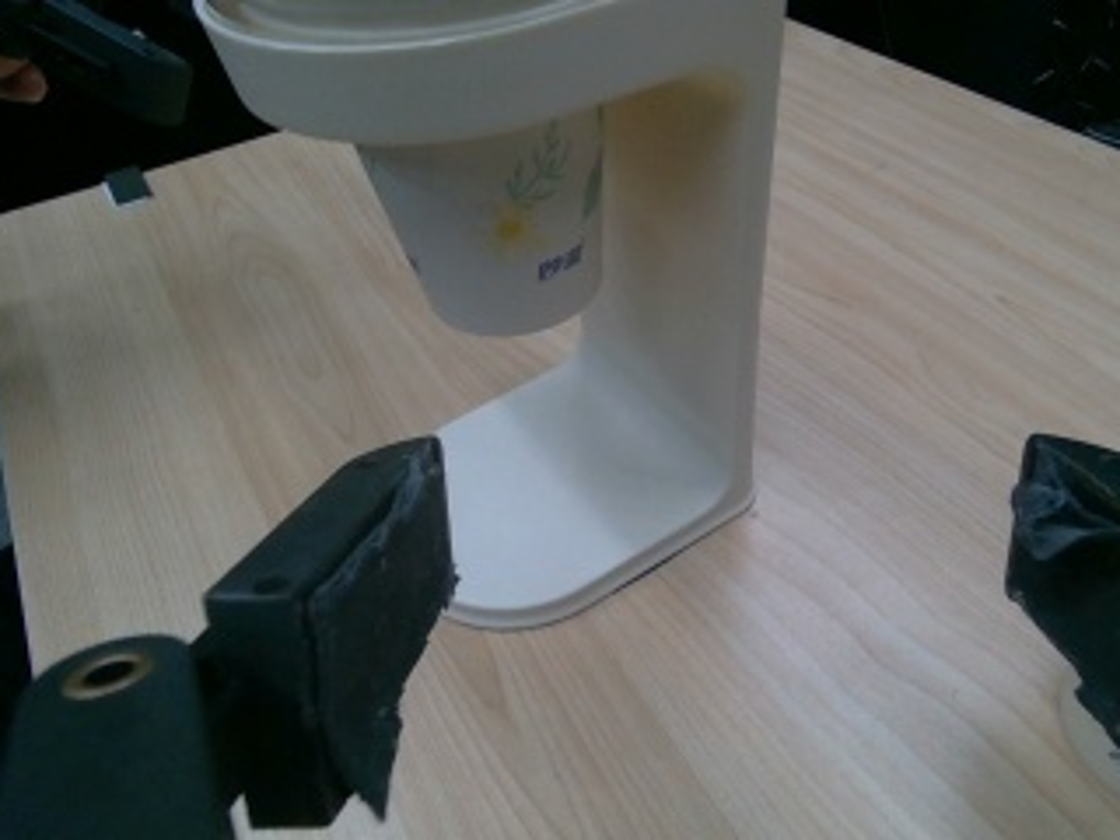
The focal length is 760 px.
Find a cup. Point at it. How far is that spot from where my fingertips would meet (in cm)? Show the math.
Where the fingertips would meet: at (723, 463), depth ≈ 11.2 cm
Cup: at (491, 201), depth ≈ 17.5 cm
Ahead = object depth − fingertip depth = 17.5 − 11.2 = 6.3 cm
Right of the fingertips ≈ -4.8 cm
Down from the fingertips ≈ -5.7 cm
Total distance = √(ahead² + right² + down²) = √(6.3² + (-4.8)² + (-5.7)²) = 9.8 cm
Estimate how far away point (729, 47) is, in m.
0.163
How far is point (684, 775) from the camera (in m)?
0.225
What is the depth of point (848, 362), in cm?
34.8
